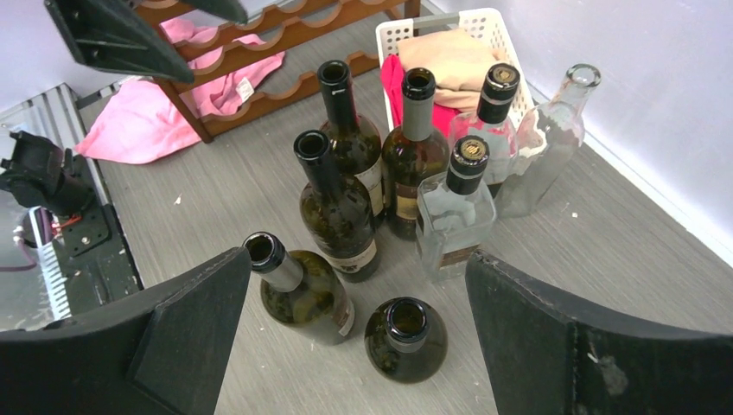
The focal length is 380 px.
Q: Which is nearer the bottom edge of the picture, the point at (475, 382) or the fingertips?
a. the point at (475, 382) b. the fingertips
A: a
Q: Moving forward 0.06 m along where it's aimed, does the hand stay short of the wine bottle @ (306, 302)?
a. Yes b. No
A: a
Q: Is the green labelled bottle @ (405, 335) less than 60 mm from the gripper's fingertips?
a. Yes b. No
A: b
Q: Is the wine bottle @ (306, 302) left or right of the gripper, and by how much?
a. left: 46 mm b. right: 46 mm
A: a
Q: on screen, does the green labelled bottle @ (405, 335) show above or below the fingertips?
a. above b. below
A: b
